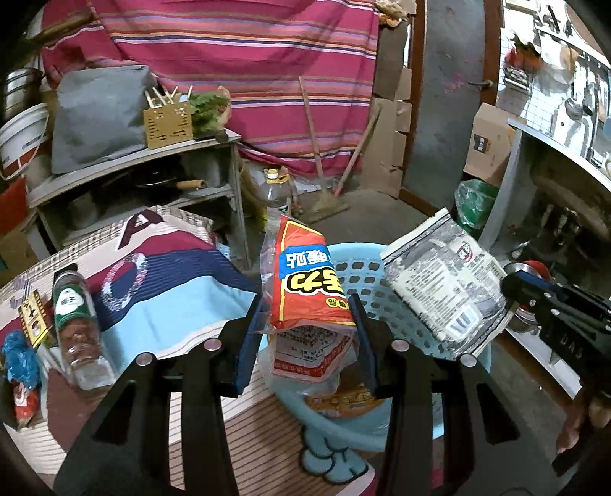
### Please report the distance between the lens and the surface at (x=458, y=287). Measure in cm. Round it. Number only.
15

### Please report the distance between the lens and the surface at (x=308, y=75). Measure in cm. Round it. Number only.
106

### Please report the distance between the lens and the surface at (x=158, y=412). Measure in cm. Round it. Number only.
5

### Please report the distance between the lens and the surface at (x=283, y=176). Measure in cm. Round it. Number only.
102

